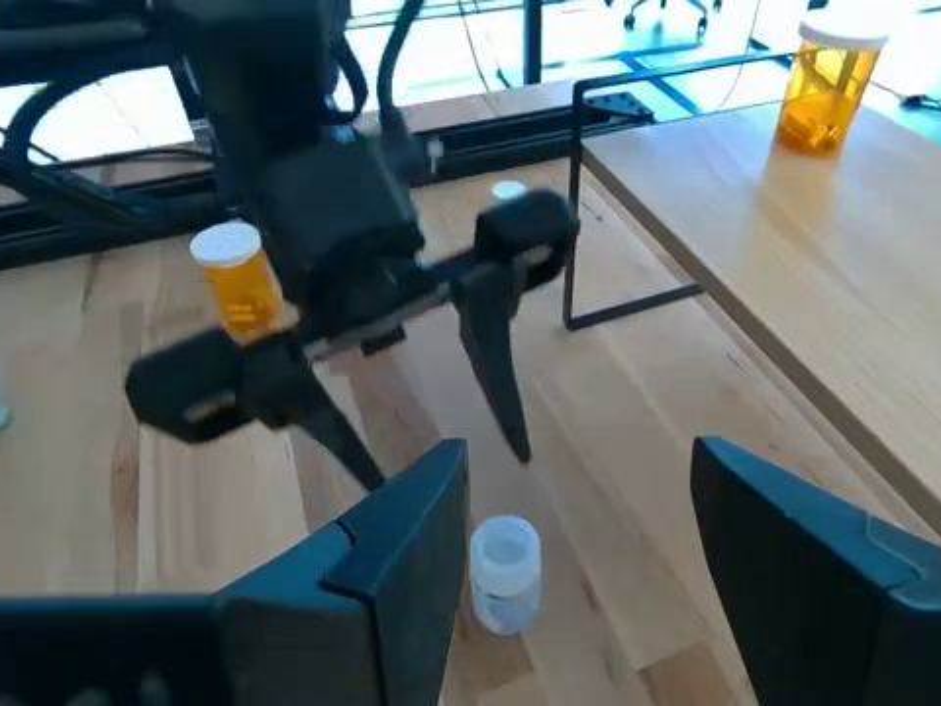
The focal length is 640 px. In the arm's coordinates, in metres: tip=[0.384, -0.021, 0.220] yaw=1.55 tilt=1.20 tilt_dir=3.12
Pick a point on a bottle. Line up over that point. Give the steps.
Bottle: at (502, 575)
Going straight down, the gripper lands: below the image
Offset right in the image ≈ -0.026 m
Offset up in the image ≈ 0.073 m
Image right, in the arm's axes = (cos(yaw), sin(yaw)) = (cos(1.55), sin(1.55)) = (0.021, 1.000)
Image up, in the arm's axes = (-sin(yaw), cos(yaw)) = (-1.000, 0.021)
Move = offset right * image right + offset up * image up = -0.026 * (0.021, 1.000) + 0.073 * (-1.000, 0.021) = (-0.074, -0.024) m
Target = tip + move = (0.384, -0.021) + (-0.074, -0.024) = (0.310, -0.045) m
Distance to move = sqrt((-0.074)^2 + (-0.024)^2) = 0.078 m
Already lined up (within 0.02 m)? 0.078 >= 0.02, so no
